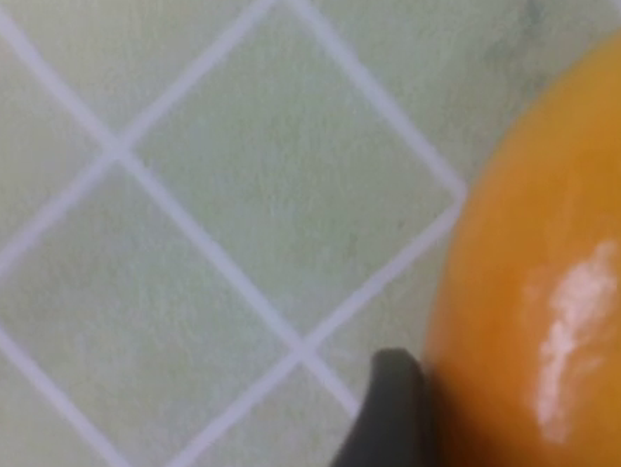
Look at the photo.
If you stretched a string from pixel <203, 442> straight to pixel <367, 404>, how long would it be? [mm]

68 millimeters

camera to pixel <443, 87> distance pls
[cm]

14.6 centimeters

